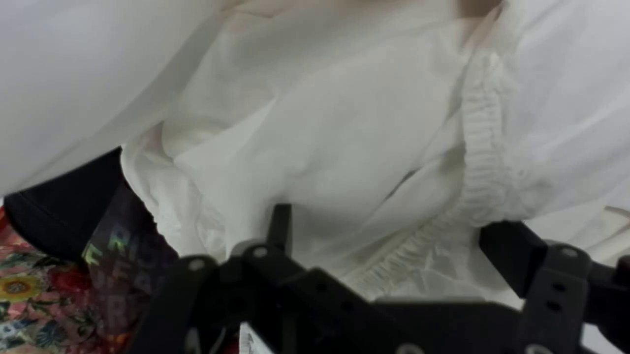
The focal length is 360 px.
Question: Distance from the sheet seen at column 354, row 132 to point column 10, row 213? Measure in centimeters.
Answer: 42.6 cm

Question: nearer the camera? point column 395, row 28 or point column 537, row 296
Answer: point column 537, row 296

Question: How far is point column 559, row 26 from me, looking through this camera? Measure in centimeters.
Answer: 11.8 cm

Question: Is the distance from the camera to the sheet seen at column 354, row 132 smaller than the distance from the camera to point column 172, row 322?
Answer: no

